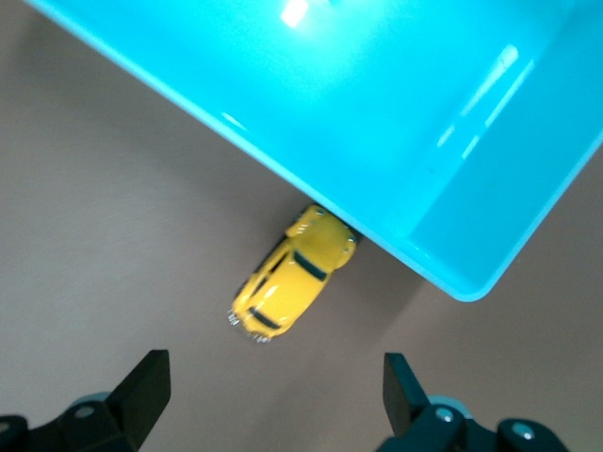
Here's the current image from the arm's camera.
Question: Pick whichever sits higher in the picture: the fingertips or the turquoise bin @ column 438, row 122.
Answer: The turquoise bin @ column 438, row 122.

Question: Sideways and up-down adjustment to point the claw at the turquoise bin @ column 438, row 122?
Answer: Right: 11.7 cm, then up: 12.6 cm.

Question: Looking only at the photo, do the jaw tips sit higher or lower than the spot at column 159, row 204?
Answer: Lower.

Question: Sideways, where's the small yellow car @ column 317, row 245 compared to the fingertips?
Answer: Right: 2.2 cm.

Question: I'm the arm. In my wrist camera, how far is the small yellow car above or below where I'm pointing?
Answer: Up: 3.4 cm.

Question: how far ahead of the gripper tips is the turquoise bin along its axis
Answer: Around 13.2 cm.

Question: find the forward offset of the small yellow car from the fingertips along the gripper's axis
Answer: Around 10.9 cm.

